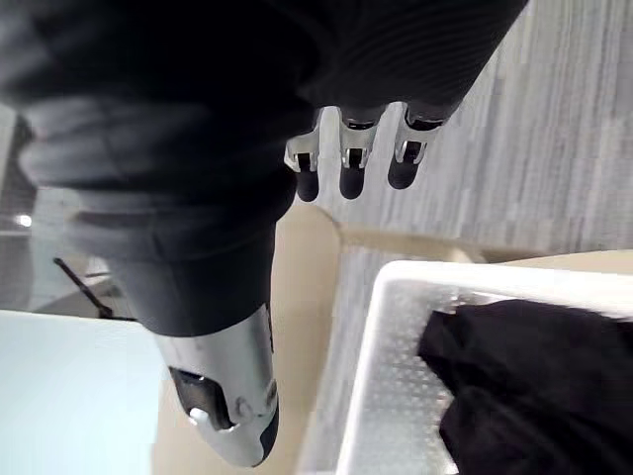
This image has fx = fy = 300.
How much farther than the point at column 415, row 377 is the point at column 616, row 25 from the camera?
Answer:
17.2 cm
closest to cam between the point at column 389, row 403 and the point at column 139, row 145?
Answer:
The point at column 139, row 145
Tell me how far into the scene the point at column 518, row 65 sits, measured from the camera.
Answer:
71.1 cm
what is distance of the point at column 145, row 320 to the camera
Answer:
6.7 cm
